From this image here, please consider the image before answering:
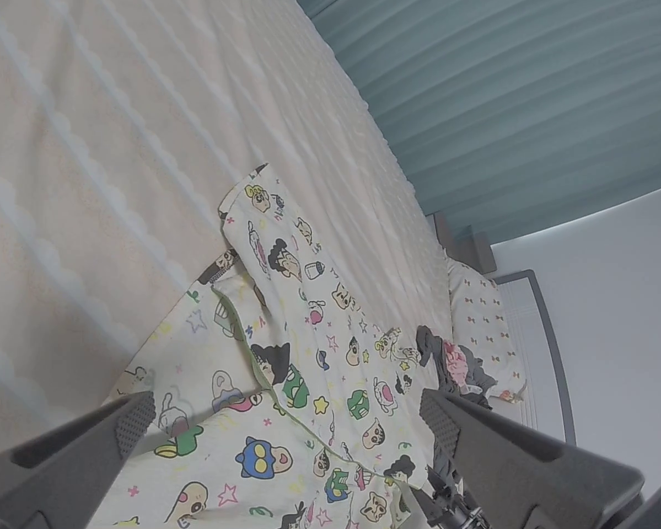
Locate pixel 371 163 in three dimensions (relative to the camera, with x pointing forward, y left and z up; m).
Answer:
(0.848, -0.130, 0.306)

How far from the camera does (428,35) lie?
1043 millimetres

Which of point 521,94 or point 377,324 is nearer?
point 377,324

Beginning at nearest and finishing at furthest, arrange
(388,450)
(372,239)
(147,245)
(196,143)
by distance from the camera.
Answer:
1. (147,245)
2. (196,143)
3. (388,450)
4. (372,239)

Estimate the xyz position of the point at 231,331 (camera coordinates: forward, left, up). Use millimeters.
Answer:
(267, 96, -67)

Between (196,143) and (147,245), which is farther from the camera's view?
(196,143)

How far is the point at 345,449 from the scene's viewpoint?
0.374 m

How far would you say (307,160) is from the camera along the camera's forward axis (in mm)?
503

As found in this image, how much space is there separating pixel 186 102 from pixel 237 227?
17.3cm

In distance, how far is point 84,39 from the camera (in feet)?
0.575

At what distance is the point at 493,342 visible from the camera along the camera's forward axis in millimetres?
1190

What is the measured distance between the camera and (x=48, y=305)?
0.442ft

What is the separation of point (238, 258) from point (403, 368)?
1.580 ft

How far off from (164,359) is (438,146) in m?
1.587

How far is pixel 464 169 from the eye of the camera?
1.496m

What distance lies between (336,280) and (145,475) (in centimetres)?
35.5

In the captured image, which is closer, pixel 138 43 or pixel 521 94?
pixel 138 43

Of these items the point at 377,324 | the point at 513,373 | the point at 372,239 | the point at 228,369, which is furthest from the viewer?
the point at 513,373

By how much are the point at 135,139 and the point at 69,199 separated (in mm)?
94

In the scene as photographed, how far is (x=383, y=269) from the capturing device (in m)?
0.662

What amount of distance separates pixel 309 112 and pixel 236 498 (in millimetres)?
659

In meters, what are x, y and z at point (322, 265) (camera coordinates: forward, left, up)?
(0.432, 0.011, -0.001)

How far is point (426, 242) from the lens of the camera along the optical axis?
3.987ft
